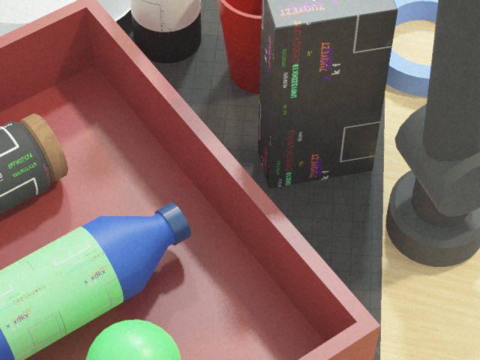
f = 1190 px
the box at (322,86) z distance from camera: 869 mm.
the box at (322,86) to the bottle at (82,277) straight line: 221 mm.
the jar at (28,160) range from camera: 907 mm.
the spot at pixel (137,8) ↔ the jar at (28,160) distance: 174 mm.
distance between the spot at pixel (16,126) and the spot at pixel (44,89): 104 mm.
